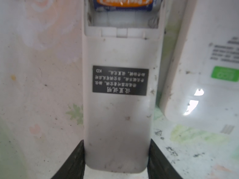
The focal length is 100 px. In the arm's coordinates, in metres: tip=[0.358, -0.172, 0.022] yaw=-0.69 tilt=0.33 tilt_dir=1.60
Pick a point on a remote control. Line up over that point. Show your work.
Remote control: at (119, 110)
Where the gripper would land: (115, 146)
Gap right in the image: about 0.005 m
Gap up in the image: about 0.039 m
Image right, in the arm's axes = (cos(yaw), sin(yaw)) = (cos(-0.69), sin(-0.69)) = (0.771, -0.637)
Image up, in the arm's axes = (-sin(yaw), cos(yaw)) = (0.637, 0.771)
Move = gap right * image right + gap up * image up = 0.005 * (0.771, -0.637) + 0.039 * (0.637, 0.771) = (0.029, 0.027) m
Target = tip + move = (0.358, -0.172) + (0.029, 0.027) = (0.387, -0.145) m
Distance to move = sqrt(0.029^2 + 0.027^2) = 0.040 m
Lined up to begin with (within 0.02 m)? 0.040 >= 0.02, so no
